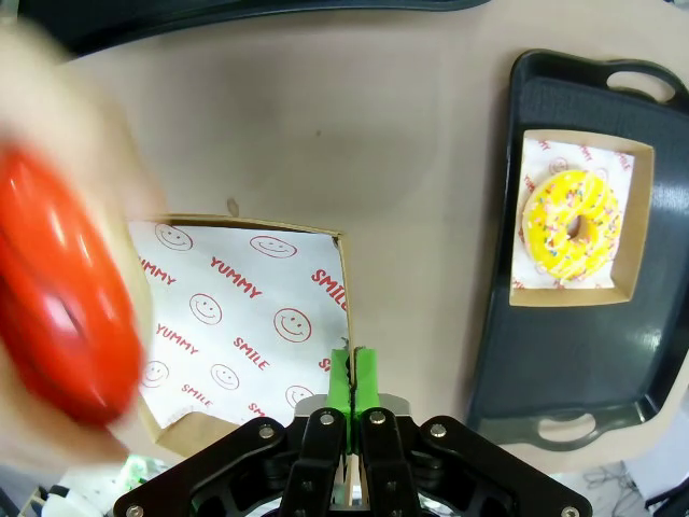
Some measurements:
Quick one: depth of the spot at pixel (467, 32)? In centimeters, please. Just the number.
26.4
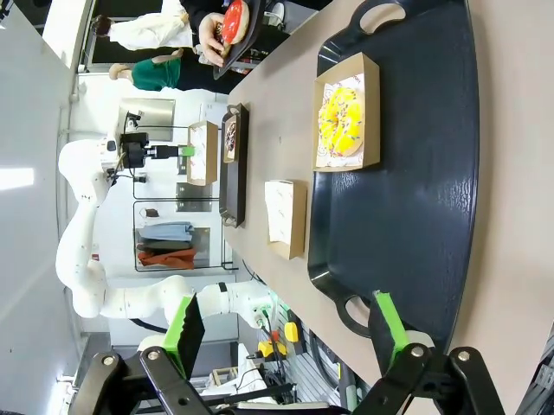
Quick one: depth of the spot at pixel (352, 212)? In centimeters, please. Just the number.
42.5
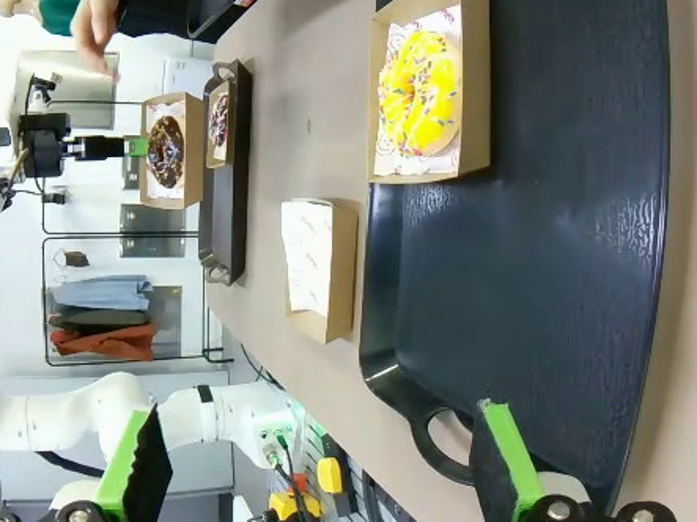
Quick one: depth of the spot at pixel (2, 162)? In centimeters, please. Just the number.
62.9
